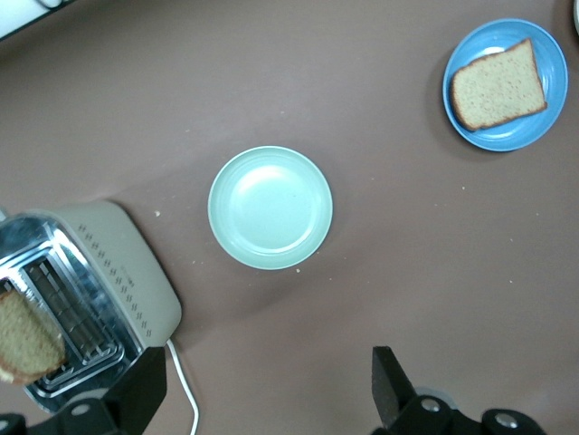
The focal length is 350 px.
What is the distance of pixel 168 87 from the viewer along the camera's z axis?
55.5 centimetres

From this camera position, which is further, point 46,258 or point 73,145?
point 73,145

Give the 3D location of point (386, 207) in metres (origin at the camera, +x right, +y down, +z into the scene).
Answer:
(0.160, -0.024, 0.594)

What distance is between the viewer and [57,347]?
0.424 metres

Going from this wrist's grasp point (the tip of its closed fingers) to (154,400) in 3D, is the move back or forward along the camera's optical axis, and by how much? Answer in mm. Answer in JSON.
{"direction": "back", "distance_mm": 26}

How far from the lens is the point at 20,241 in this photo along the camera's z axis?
0.398 meters

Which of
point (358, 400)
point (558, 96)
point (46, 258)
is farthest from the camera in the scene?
point (358, 400)

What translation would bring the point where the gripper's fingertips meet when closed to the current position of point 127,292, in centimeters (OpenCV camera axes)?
(-20.5, 3.0, 28.9)

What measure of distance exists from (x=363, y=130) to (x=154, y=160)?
34.5cm

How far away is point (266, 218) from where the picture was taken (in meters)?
0.582

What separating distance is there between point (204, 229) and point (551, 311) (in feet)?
2.089

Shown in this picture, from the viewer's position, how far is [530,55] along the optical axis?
539 mm

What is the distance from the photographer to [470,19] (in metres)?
0.556

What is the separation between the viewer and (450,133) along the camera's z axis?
0.579m

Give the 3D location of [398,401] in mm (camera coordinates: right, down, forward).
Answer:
(34, 58, 113)

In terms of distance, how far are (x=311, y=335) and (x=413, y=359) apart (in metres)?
0.193

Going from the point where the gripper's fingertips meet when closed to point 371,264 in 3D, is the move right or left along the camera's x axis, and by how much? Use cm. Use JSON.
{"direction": "right", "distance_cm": 14.7}

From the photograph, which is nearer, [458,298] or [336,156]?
[336,156]

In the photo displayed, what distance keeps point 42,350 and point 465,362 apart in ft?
2.176

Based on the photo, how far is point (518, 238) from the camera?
23.96 inches

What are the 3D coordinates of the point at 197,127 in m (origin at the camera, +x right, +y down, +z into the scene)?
(-0.153, -0.152, 0.565)

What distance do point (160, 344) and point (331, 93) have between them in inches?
18.08

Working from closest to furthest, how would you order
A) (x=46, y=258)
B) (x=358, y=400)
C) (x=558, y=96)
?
(x=46, y=258)
(x=558, y=96)
(x=358, y=400)

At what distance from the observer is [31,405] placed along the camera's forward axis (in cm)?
62.6

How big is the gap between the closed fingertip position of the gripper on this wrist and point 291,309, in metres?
0.458

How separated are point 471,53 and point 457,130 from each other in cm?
12.3
